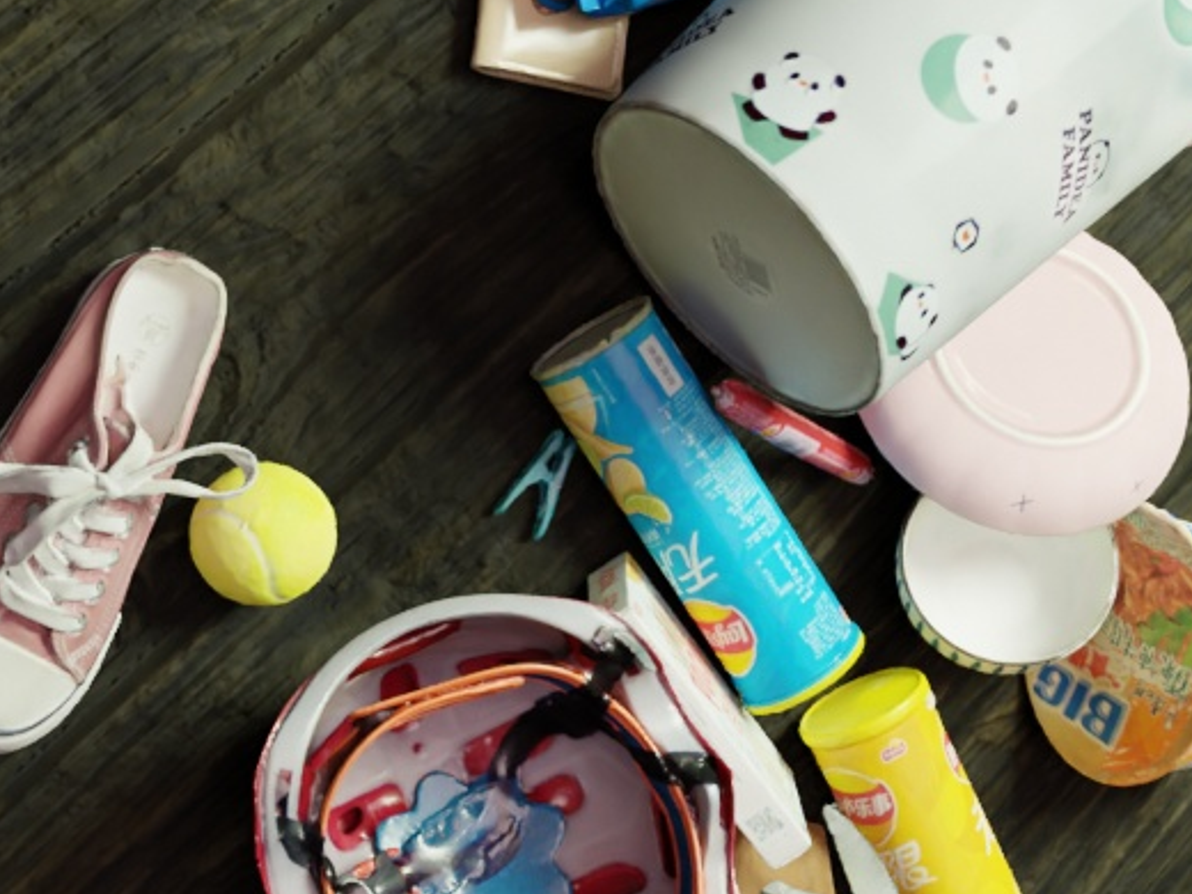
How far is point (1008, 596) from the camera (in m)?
1.092
